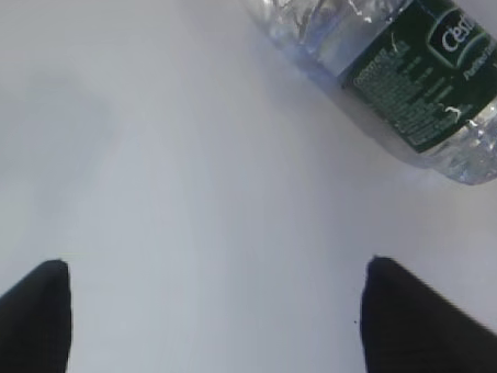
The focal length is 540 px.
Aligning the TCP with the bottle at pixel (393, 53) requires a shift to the right.
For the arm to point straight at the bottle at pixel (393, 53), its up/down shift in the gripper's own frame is 3.0 cm up.
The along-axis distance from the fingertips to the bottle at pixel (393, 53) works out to 13.3 cm.
